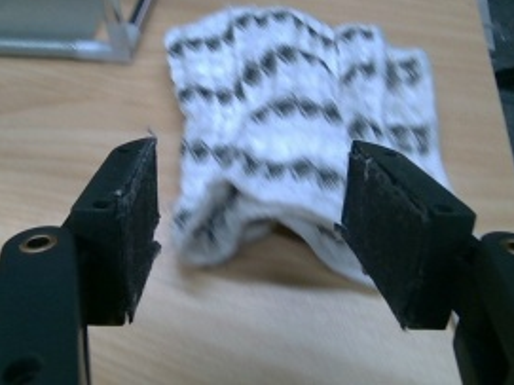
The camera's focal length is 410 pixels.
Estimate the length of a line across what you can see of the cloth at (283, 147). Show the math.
Physical span ≈ 11.9 cm
Edge pixels: (181, 151), (439, 141)
Span in the image = √((439 - 181)² + (151 - 141)²) = 258 px
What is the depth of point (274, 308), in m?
0.152
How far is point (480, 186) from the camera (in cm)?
18.5
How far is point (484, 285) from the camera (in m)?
0.065
